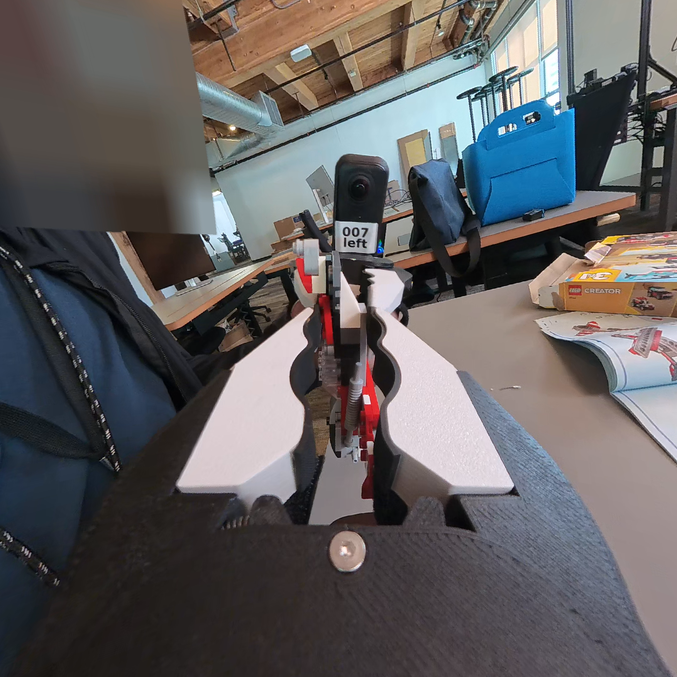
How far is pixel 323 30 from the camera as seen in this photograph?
12.274 feet

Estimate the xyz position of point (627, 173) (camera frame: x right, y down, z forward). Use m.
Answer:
(2.995, -1.695, 3.113)

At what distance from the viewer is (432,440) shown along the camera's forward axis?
0.240ft

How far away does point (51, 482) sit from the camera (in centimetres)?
20.4

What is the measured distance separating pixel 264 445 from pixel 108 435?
0.732 ft

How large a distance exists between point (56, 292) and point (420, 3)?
21.878 ft

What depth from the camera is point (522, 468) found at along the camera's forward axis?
0.067m

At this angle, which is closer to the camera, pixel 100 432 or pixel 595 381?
pixel 100 432

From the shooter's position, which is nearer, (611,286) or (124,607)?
(124,607)

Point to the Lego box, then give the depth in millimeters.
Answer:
(639,284), 360 millimeters

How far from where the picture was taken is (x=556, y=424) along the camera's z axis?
0.916 ft

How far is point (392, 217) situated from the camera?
246.5 centimetres

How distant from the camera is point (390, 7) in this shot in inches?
144.91

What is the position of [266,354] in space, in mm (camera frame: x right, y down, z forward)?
(-23, 5, 101)

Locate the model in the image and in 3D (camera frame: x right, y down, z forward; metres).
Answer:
(365, 417), at (0.013, 0.037, 0.143)

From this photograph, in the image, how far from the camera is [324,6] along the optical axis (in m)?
3.651

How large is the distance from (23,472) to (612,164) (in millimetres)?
4777

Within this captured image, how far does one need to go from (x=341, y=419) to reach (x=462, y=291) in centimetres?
197.8

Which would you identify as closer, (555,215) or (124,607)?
(124,607)
